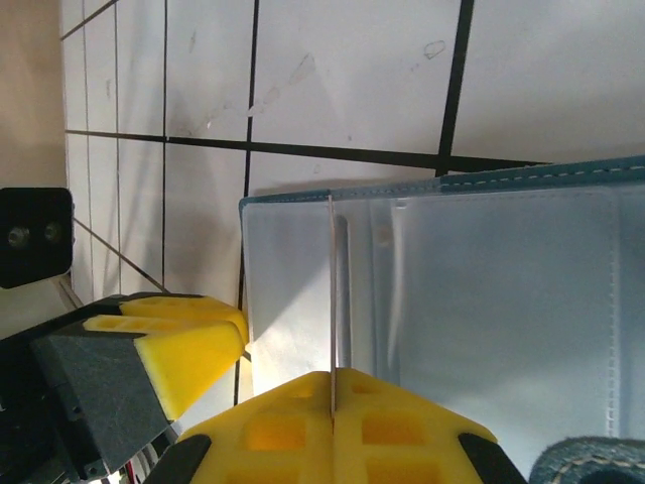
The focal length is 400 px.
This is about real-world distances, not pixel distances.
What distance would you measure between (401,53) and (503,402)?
0.323 ft

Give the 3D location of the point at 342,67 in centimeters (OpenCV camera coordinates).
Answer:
(0.7, -6.0, 13.4)

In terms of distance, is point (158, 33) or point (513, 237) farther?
point (158, 33)

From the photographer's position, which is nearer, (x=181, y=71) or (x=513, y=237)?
(x=513, y=237)

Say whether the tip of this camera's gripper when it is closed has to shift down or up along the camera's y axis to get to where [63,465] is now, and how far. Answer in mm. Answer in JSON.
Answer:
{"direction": "down", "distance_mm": 55}

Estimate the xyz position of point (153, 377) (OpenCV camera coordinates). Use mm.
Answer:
(-62, 48, 145)

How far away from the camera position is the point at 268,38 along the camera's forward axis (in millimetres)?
163

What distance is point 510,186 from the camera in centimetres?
9.4

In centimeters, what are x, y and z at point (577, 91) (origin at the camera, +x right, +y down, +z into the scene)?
(5.5, -3.3, 8.4)

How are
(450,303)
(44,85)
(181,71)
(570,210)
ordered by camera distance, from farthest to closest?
1. (44,85)
2. (181,71)
3. (450,303)
4. (570,210)

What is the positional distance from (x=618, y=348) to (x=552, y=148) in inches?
1.72

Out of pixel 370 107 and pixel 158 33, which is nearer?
pixel 370 107

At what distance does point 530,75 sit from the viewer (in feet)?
0.298

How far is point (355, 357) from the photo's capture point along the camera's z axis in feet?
0.436

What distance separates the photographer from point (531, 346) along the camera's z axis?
89 millimetres

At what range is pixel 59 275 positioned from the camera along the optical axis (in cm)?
18.0

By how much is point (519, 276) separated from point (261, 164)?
0.386ft

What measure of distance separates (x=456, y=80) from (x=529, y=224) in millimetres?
43

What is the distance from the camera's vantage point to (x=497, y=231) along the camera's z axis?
0.094m

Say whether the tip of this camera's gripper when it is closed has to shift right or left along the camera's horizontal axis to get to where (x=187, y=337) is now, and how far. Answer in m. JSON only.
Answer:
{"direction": "left", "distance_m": 0.054}

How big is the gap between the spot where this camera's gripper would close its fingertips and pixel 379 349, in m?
0.036

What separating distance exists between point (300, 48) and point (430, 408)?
0.433 ft

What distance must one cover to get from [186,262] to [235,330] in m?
0.090

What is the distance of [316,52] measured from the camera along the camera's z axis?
0.142 metres

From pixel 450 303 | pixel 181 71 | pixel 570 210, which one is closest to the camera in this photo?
pixel 570 210

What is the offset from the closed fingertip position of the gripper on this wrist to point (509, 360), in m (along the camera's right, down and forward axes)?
(0.042, -0.008, 0.000)

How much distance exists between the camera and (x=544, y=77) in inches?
3.48
